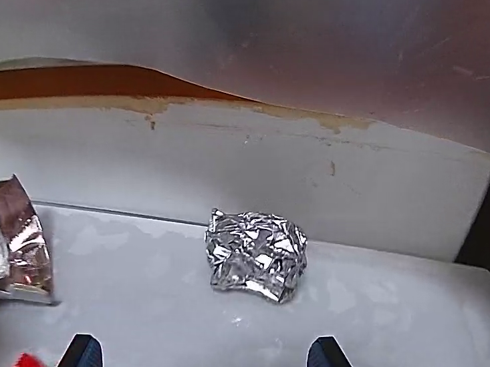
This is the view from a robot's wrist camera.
> the foil wrapper located at (257, 251), width
(Unit: mm) Just the number.
72
> How far is the foil wrapper located at (257, 251) from where the picture was taken in mm? Just the number.
274
